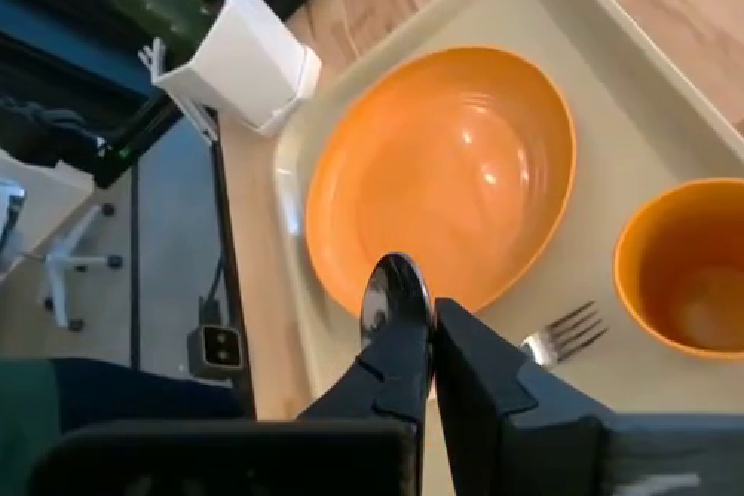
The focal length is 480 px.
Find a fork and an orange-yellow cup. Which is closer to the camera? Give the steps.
Fork: pixel (575, 331), depth ≈ 32.5 cm
Orange-yellow cup: pixel (726, 268), depth ≈ 28.4 cm
Comparison: 28.4 < 32.5
Closer: orange-yellow cup
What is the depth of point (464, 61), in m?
0.418
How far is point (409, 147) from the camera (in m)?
0.456
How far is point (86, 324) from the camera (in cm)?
249.5
